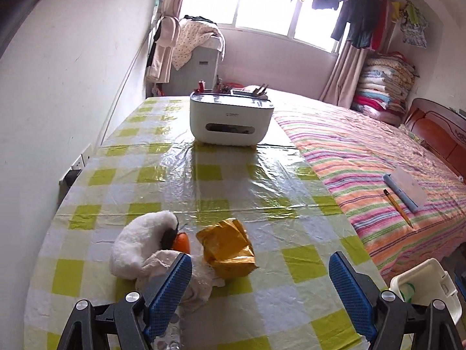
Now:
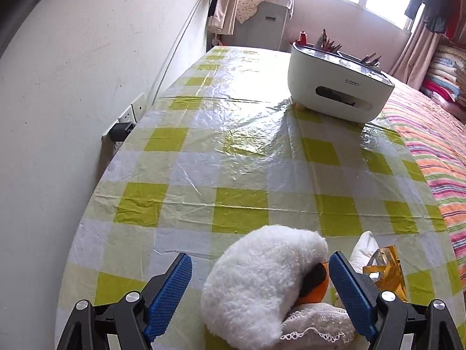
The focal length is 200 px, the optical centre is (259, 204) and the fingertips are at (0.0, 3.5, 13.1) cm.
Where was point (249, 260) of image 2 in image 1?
[129, 227]
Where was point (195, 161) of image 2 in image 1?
[119, 189]
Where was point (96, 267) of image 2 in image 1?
[56, 256]
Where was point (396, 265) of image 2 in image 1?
[237, 230]
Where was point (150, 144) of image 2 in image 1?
[91, 181]
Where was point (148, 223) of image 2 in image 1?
[89, 228]
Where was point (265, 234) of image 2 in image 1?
[142, 216]
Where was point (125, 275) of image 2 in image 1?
[74, 258]
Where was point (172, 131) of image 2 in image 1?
[106, 171]
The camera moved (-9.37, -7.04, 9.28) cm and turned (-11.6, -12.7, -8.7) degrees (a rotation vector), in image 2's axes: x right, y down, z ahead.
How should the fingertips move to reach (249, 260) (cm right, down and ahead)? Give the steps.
Match in image 1: (129, 227)
Lens distortion: large, but it mostly cancels out here
Without the rotation = (129, 227) rotated by (11.6, 12.7, 8.7) degrees = (185, 171)
Shift in y = 171 - 260 = -89 px
Pixels from centre = 171 - 204 = -33 px
Depth = (focal length × move down - pixels from centre × move ahead) / shift = (200 × (-7.04) - (-33) × 9.28) / (-89) = (-1408 - (-306.24)) / (-89) = -1101.76 / (-89) = 12.4 cm
Right of the camera ≈ -0.7 cm
Down from the camera ≈ 3.6 cm
Offset = (right, down, depth) - fingertips = (-0.7, 3.6, 12.4) - (0.0, 3.5, 13.1) = (-0.7, 0.1, -0.7) cm
Between the fingers? yes
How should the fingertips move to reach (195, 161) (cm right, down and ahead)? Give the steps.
Match in image 1: (119, 189)
Lens distortion: too large to triangulate
Depth ≈ 23.8 cm
Right of the camera ≈ -8.1 cm
Down from the camera ≈ -5.3 cm
Offset = (right, down, depth) - fingertips = (-8.1, -5.3, 23.8) - (0.0, 3.5, 13.1) = (-8.1, -8.8, 10.7) cm
Between the fingers? no
